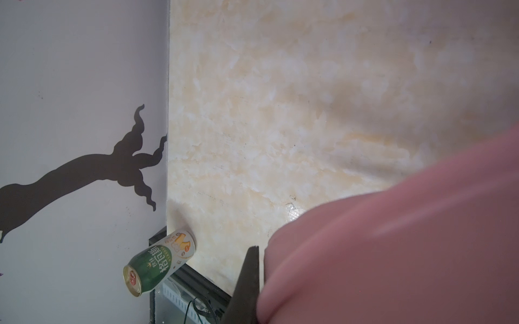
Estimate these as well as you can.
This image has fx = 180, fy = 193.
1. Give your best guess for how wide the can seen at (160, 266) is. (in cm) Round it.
roughly 6 centimeters
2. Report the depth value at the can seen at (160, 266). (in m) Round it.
roughly 0.32 meters
